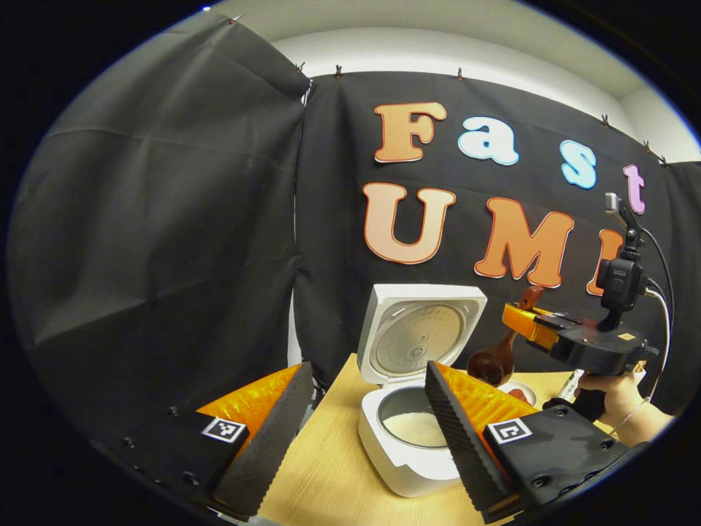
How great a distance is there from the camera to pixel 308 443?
1.246 ft

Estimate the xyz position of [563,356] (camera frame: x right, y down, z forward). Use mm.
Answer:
(183, 92, 133)

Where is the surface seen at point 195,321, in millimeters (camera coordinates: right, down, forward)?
(-382, 158, 492)

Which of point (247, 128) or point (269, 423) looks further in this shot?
point (247, 128)

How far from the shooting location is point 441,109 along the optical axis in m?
0.67

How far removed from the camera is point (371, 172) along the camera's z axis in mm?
779

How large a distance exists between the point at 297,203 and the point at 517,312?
2.655 ft

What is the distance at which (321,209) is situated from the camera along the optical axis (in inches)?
33.45

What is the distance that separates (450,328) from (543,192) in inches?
26.54

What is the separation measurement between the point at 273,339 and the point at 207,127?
0.81 m

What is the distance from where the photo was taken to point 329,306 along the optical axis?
92.3 cm

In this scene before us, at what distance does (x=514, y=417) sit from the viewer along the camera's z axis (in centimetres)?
6.6

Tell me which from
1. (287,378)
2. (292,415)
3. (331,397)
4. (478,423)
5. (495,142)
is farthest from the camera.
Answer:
(495,142)

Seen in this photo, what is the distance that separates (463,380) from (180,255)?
22.25 inches

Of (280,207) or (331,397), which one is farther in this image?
(280,207)

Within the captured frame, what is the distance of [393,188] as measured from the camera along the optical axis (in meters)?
0.76

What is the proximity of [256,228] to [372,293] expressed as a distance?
507 millimetres

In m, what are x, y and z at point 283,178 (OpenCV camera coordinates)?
(-0.237, -0.334, 0.780)

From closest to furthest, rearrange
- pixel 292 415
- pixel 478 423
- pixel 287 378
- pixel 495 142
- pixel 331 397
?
pixel 478 423, pixel 292 415, pixel 287 378, pixel 331 397, pixel 495 142

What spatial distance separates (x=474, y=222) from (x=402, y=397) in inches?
24.24

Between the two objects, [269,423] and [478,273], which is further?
[478,273]

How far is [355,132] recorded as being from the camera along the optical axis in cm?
76.9

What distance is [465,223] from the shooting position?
0.71m
